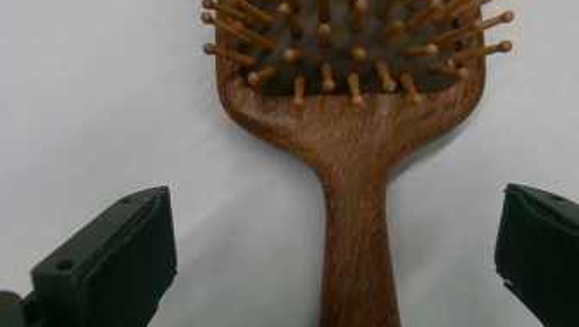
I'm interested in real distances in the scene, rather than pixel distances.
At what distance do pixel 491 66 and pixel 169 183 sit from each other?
11.6 centimetres

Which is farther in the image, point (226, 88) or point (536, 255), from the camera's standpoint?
point (226, 88)

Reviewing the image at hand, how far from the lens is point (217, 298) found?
11.4 centimetres

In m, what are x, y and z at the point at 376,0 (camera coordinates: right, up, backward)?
(0.024, 0.044, -0.103)

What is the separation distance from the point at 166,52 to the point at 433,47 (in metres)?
0.089

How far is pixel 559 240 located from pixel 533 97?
7.3 cm

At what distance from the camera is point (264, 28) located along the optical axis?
9.5 centimetres

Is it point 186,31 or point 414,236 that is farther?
point 186,31

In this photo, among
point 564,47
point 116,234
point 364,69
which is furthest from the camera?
point 564,47

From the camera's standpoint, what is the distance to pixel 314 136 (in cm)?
10.8

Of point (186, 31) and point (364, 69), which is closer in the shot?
point (364, 69)

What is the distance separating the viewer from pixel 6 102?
13.3 centimetres

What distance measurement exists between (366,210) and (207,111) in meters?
0.063

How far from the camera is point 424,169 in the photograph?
121 millimetres

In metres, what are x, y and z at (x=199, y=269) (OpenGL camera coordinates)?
(-0.028, -0.033, -0.116)

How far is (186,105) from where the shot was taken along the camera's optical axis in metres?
0.130

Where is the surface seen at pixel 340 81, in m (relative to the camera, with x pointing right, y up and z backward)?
(0.015, 0.023, -0.108)

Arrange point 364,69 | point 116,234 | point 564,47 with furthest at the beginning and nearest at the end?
point 564,47
point 364,69
point 116,234

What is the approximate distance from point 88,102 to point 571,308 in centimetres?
14.7

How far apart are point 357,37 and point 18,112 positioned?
118 mm

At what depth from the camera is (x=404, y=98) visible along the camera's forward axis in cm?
10.9

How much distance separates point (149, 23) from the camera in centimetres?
13.8

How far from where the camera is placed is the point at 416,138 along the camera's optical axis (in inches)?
4.28
